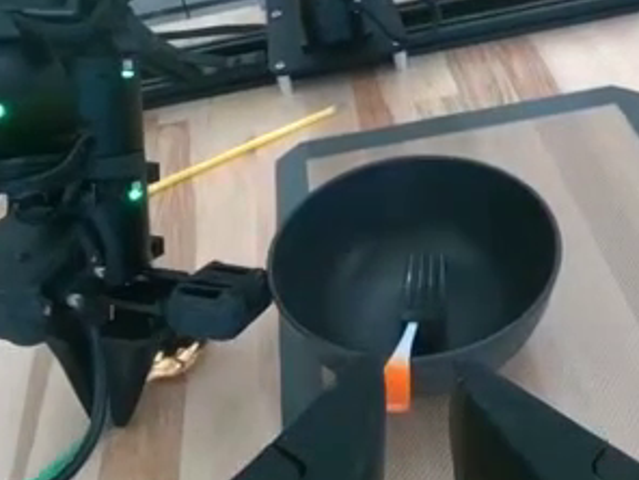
Looking at pixel (193,161) and pixel (301,437), what sits nearer the lens is pixel (301,437).
In camera coordinates, pixel (467,48) has a depth of 632 mm.
Along the camera's viewing axis, pixel (393,135) is 554 mm out.
The 3D distance between pixel (301,437) and pixel (393,135) comes to 493 mm.
